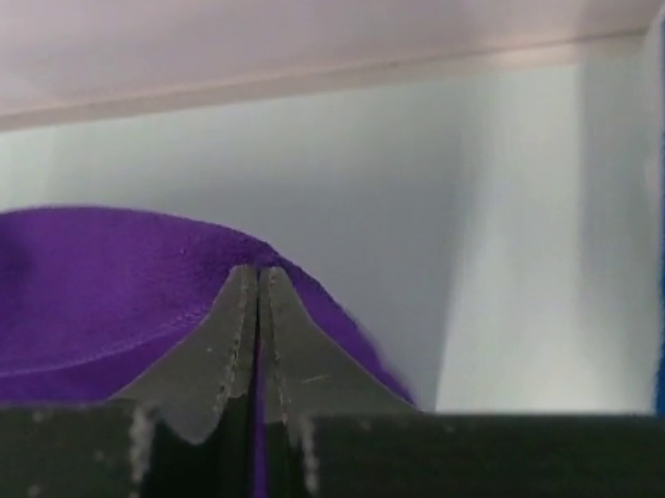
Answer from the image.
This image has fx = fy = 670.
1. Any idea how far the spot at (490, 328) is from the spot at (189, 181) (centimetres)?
Approx. 20.0 cm
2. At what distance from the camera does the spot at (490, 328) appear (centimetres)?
Approx. 33.1 cm
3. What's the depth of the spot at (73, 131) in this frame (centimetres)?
Approx. 45.2 cm
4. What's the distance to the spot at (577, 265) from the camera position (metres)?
Approx. 0.324 m
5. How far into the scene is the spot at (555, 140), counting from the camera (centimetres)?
Approx. 33.7 cm
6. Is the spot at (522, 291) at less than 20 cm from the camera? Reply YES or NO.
NO
